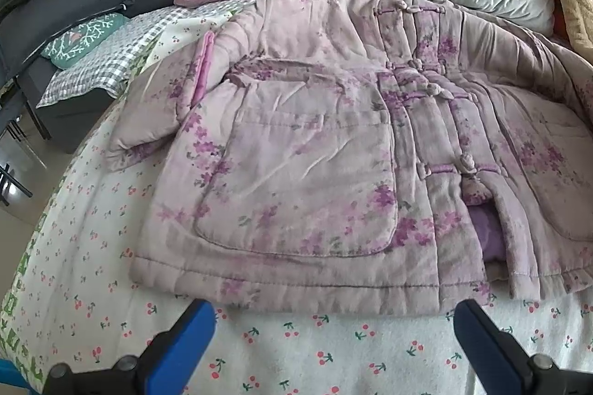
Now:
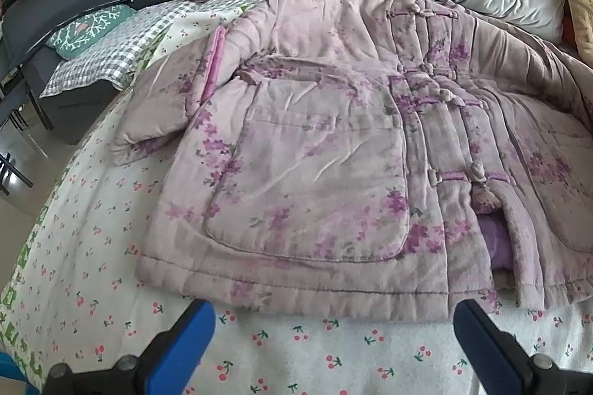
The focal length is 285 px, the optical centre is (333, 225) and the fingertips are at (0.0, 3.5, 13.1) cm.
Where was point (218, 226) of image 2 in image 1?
[208, 226]
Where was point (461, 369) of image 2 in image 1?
[455, 363]
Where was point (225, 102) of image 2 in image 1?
[214, 105]
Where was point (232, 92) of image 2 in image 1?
[222, 95]
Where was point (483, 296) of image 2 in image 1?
[475, 288]
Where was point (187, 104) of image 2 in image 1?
[178, 108]
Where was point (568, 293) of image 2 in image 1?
[565, 283]
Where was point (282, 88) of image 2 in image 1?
[270, 90]
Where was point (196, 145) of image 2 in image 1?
[186, 147]
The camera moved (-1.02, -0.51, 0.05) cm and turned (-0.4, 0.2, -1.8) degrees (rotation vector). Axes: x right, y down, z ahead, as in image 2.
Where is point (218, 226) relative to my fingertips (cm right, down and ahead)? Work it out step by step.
Same point in image 1: (208, 226)
Lens distortion: too large to triangulate
Depth by eye ≈ 21.1 cm
Right of the camera ≈ -9.0 cm
Down from the camera ≈ 0.1 cm
Offset = (right, down, depth) − fingertips = (-9.0, 0.1, 21.1) − (0.0, 3.5, 13.1) = (-9.0, -3.4, 8.0) cm
Between the fingers? no
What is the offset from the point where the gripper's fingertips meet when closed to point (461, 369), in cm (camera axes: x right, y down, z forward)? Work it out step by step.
Same point in image 1: (455, 363)
Lens distortion: too large to triangulate
Depth by eye ≈ 17.6 cm
Right of the camera ≈ 9.5 cm
Down from the camera ≈ 10.7 cm
Offset = (right, down, depth) − fingertips = (9.5, 10.7, 17.6) − (0.0, 3.5, 13.1) = (9.5, 7.2, 4.5) cm
Between the fingers? no
